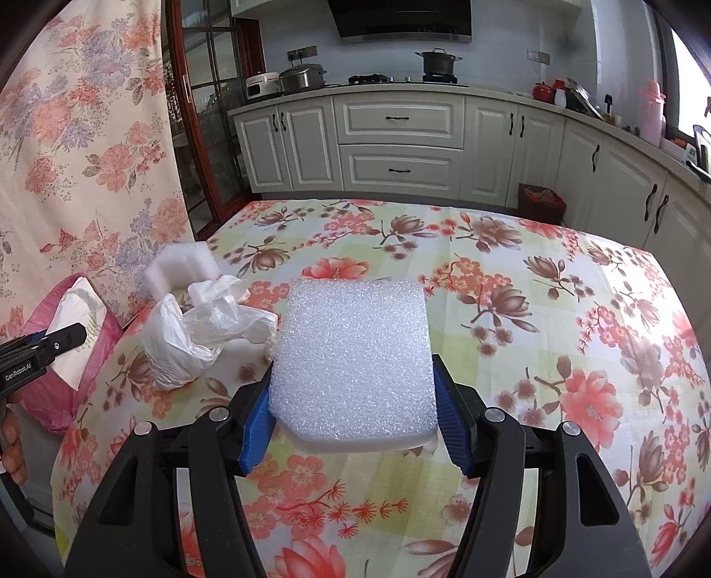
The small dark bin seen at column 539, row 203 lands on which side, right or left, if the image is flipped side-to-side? Left.
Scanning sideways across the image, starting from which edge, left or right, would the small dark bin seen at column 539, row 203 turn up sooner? Right.
